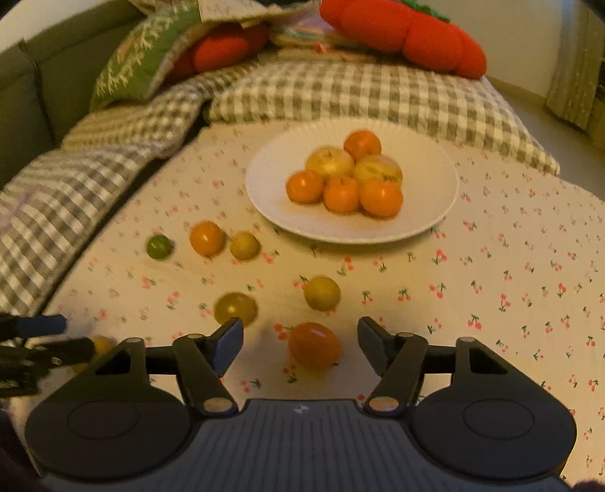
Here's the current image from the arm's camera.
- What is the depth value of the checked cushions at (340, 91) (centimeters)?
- I'd say 37.4 cm.
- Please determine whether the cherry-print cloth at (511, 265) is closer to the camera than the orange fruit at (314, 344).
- No.
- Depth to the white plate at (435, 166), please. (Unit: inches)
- About 10.2 in from the camera.
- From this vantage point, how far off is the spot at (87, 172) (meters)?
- That's 0.322 m.
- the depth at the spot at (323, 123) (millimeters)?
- About 325 mm.
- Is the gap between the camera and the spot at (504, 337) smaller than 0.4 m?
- Yes.
